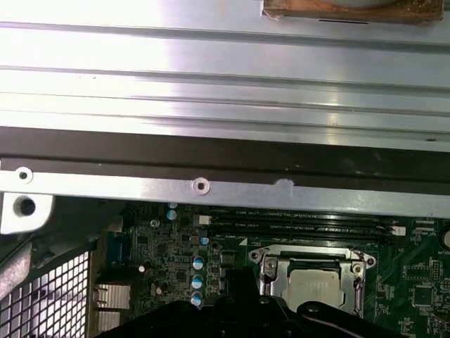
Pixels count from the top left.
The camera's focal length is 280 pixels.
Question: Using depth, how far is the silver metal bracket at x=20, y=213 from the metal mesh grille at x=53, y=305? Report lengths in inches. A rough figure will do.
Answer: 4 inches.

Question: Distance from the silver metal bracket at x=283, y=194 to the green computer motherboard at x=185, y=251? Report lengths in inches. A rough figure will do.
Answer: 7 inches.

